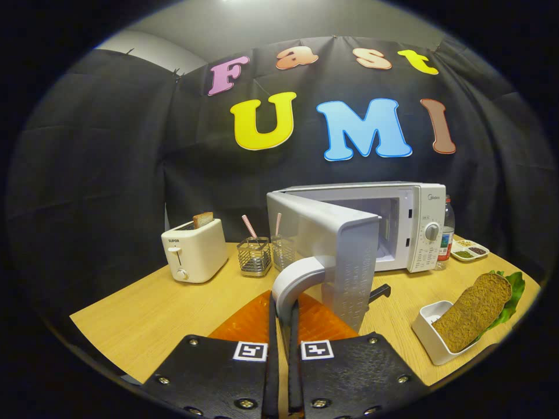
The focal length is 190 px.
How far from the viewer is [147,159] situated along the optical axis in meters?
0.761

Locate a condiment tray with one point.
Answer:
(468, 251)

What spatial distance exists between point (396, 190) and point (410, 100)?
1.944ft

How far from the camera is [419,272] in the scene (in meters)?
0.357

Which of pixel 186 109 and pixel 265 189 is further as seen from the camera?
pixel 186 109

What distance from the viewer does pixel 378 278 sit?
1.289 ft

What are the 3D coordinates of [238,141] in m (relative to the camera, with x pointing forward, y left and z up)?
(0.770, 0.179, 0.342)

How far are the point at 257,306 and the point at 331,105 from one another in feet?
2.633

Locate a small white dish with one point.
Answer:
(427, 335)

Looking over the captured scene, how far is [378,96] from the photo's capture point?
0.571m

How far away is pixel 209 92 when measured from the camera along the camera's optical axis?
0.813m

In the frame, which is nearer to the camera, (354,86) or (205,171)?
(354,86)

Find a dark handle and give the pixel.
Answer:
[380,291]

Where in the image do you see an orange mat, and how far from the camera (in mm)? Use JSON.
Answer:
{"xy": [248, 323], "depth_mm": 87}

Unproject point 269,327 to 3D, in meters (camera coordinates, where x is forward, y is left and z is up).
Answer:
(0.084, 0.006, -0.073)

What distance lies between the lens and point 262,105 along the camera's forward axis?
0.729 meters

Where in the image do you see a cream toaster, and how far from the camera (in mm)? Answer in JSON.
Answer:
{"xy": [193, 251], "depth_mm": 447}

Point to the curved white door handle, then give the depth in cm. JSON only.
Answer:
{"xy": [294, 278], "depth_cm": 11.4}

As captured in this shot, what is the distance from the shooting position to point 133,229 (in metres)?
0.682

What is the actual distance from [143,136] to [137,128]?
0.220ft

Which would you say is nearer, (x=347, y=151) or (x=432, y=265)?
(x=432, y=265)

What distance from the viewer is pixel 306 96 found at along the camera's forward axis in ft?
2.203

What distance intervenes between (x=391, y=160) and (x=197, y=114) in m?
0.949
